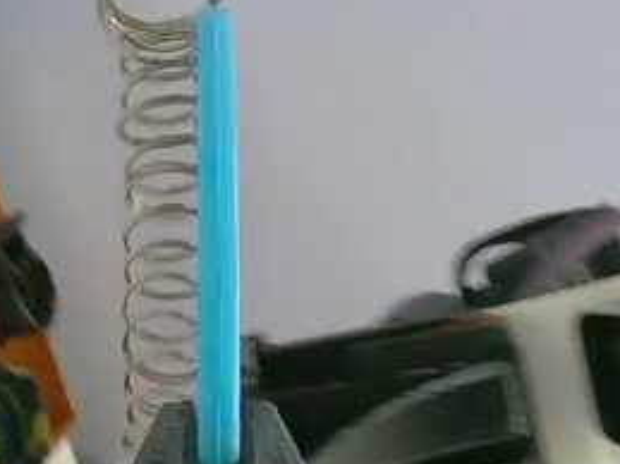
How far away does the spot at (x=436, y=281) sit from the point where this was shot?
82.2 cm.
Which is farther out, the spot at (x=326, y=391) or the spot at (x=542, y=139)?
The spot at (x=542, y=139).
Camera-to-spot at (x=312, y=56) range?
80.5 cm.
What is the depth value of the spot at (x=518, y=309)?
29.0 cm.
